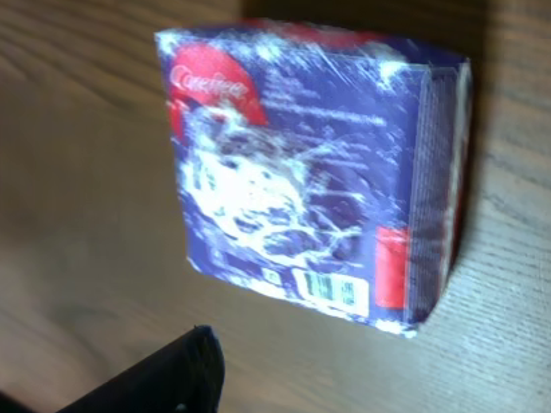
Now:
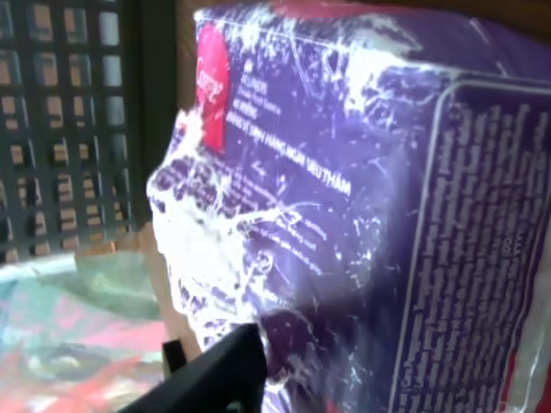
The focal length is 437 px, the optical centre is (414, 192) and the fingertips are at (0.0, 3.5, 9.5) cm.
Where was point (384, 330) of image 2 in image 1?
[407, 177]
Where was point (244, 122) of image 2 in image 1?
[281, 103]
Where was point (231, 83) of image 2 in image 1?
[254, 81]
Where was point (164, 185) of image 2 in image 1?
[226, 152]
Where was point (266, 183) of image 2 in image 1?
[311, 132]
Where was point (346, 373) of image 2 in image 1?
[388, 206]
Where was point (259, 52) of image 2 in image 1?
[284, 62]
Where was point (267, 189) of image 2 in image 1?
[313, 136]
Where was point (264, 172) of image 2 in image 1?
[309, 127]
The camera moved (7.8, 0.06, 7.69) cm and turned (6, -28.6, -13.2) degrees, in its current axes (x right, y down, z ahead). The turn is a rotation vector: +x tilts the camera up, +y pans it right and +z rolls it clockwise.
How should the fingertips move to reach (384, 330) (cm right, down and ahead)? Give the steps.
Match in image 1: (407, 177)
Lens distortion: small
With the camera's turn undone = (407, 177) rotated by (-6, 28.6, 13.2) degrees = (640, 251)
Disparity in x = 640 - 384 = 256 px
Pixels from centre = 640 - 414 = 226 px
Depth = (focal length * move right - pixels from centre * move ahead) / disparity = (437 * 7.8 - 226 * 7.69) / 256 = (3408.6 - 1737.94) / 256 = 1670.66 / 256 = 6.5 cm
Right of the camera = (x - centre x) * depth / focal length = (384 - 414) * 6.5 / 437 = -0.4 cm
Down from the camera = (y - centre y) * depth / focal length = (330 - 192) * 6.5 / 437 = 2.1 cm
From the fingertips = (right, down, depth) - fingertips = (-0.4, 2.1, 6.5) - (0.0, 3.5, 9.5) = (-0.4, -1.4, -3.0) cm
Would closing now pinch that exact spot? no
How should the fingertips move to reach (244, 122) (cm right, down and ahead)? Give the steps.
Match in image 1: (281, 103)
Lens distortion: small
With the camera's turn undone = (281, 103) rotated by (-6, 28.6, 13.2) degrees = (521, 149)
Disparity in x = 521 - 244 = 277 px
Pixels from centre = 521 - 414 = 107 px
Depth = (focal length * move right - pixels from centre * move ahead) / disparity = (437 * 7.8 - 107 * 7.69) / 277 = (3408.6 - 822.83) / 277 = 2585.77 / 277 = 9.3 cm
Right of the camera = (x - centre x) * depth / focal length = (244 - 414) * 9.3 / 437 = -3.6 cm
Down from the camera = (y - centre y) * depth / focal length = (122 - 192) * 9.3 / 437 = -1.5 cm
From the fingertips = (right, down, depth) - fingertips = (-3.6, -1.5, 9.3) - (0.0, 3.5, 9.5) = (-3.6, -5.0, -0.2) cm
Would closing now pinch that exact spot? no
